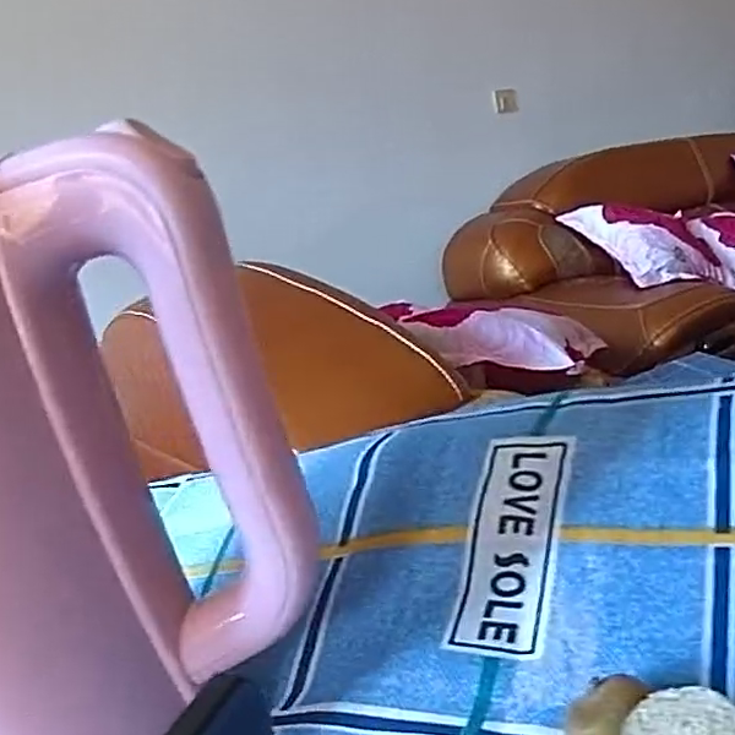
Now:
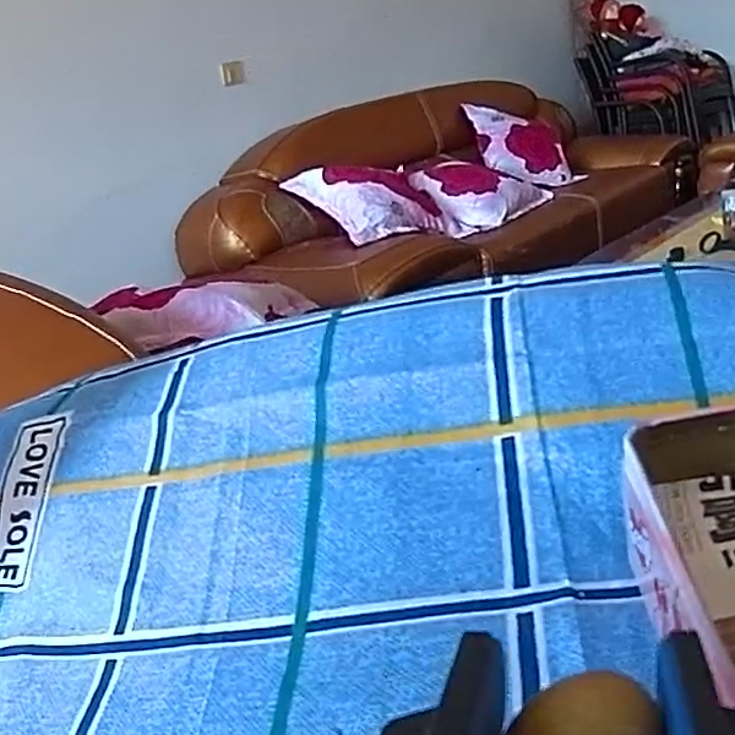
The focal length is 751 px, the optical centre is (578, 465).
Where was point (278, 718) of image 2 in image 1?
out of view
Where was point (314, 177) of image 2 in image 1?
[593, 213]
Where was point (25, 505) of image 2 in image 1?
[517, 546]
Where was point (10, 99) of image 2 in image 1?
[277, 102]
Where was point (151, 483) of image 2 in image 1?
[721, 543]
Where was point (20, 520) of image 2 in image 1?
[511, 564]
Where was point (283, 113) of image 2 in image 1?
[554, 147]
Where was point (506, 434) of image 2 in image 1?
out of view
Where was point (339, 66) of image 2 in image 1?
[610, 106]
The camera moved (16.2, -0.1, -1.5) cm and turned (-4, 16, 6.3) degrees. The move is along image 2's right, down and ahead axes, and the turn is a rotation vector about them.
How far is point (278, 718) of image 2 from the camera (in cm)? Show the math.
Match in image 1: out of view, so can't triangulate
Depth by eye ≈ 20.9 cm
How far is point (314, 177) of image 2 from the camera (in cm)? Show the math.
Match in image 1: (593, 213)
Lens distortion: too large to triangulate
Depth by eye ≈ 211.6 cm
